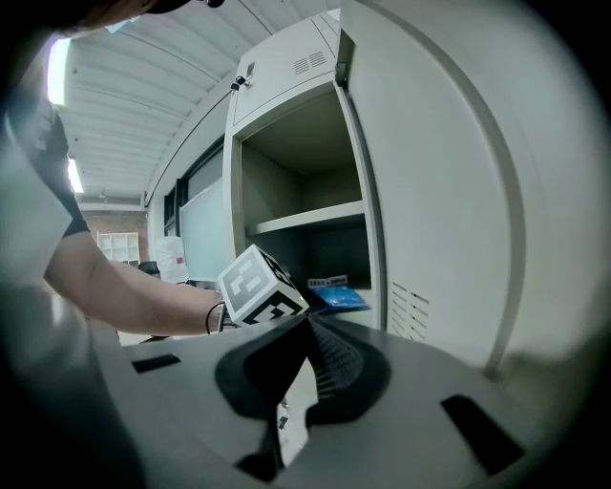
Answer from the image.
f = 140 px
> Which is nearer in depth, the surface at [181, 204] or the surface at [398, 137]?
That's the surface at [398, 137].
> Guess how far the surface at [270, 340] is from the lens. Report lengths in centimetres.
6.5 cm from the camera.
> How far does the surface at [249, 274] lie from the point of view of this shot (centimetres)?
14.8 cm.
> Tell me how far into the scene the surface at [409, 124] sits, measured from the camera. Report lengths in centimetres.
Depth: 7.0 cm.
